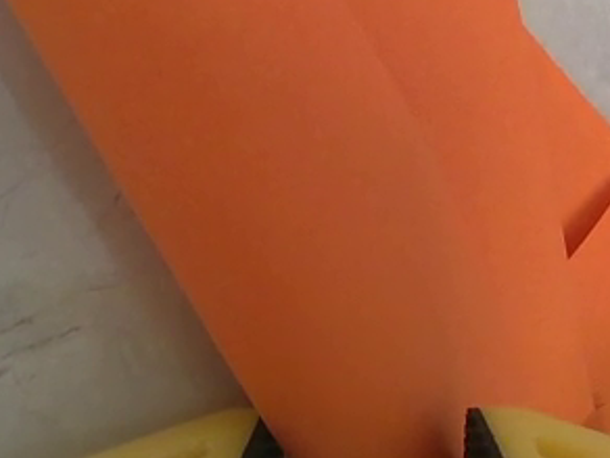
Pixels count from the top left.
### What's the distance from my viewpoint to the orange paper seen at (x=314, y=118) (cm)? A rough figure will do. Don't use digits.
eight centimetres

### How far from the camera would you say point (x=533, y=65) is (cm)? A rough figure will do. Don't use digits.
ten centimetres

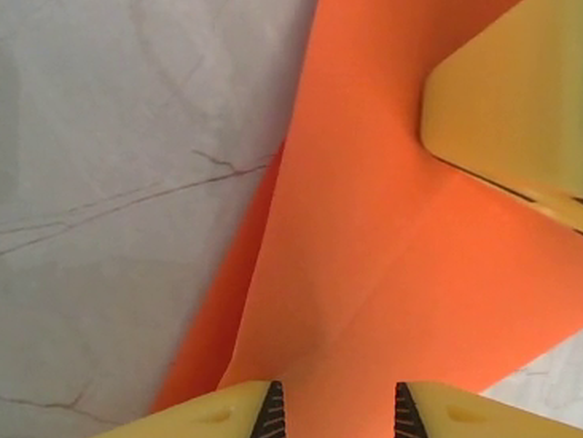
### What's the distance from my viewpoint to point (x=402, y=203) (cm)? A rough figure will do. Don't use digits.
eleven centimetres

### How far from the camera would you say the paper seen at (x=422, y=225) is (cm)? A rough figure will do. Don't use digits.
twelve centimetres

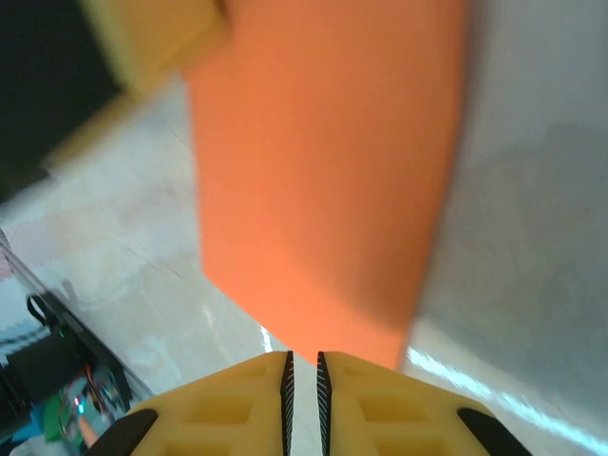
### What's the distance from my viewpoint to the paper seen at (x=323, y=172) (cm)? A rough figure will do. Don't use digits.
ten centimetres

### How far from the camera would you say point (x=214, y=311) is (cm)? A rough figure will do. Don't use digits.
eighteen centimetres

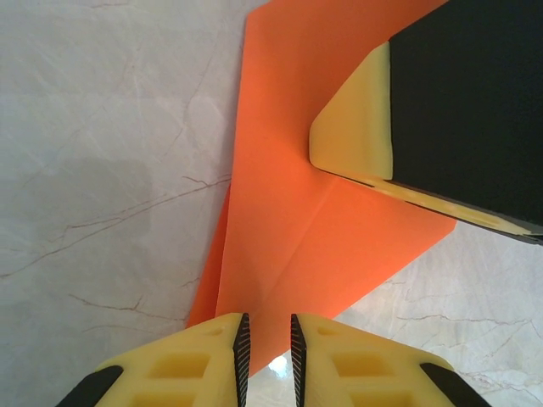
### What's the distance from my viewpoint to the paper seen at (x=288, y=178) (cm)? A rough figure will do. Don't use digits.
eleven centimetres

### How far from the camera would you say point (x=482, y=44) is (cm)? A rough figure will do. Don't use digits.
six centimetres

